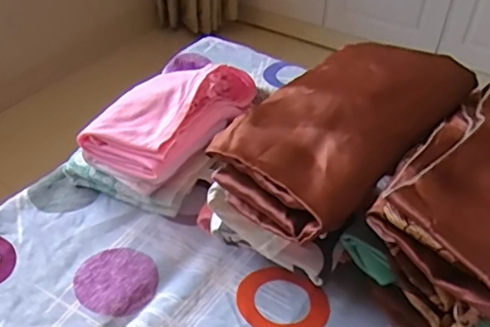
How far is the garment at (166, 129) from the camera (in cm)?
71.2
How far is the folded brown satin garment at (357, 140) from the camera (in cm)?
54.5
